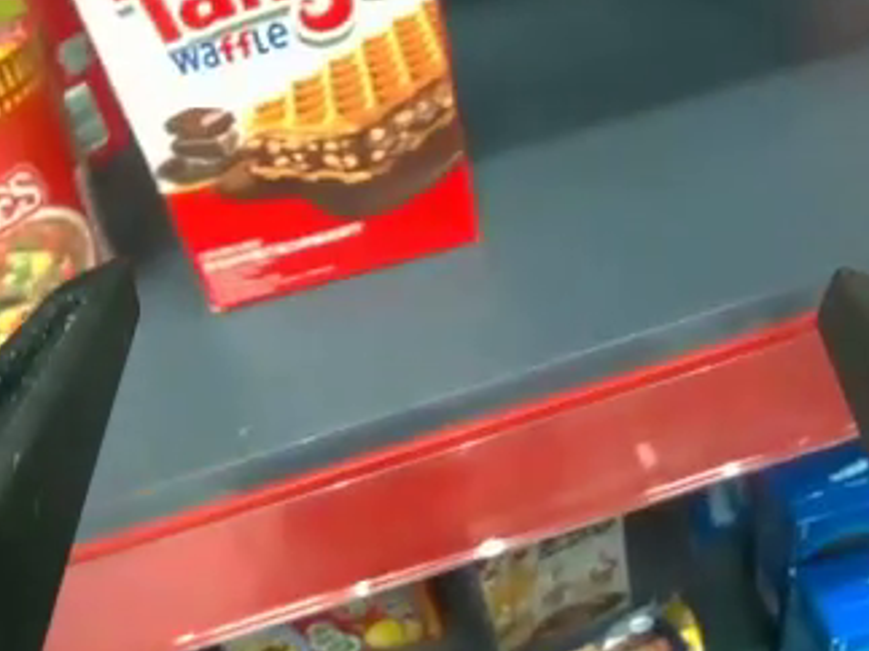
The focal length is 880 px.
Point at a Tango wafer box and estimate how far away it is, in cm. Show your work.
Pixel: (289, 68)
Edge pixels: (117, 93), (440, 7)
Apparent size = sqrt((440 - 117)**2 + (93 - 7)**2) = 334 px
Physical size ~ 9.8 cm
Distance from the camera = focal length * physical size / apparent size = 880 * 9.8 / 334 = 25.8 cm
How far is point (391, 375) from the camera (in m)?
0.271
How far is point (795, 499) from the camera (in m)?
0.546
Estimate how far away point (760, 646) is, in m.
0.612
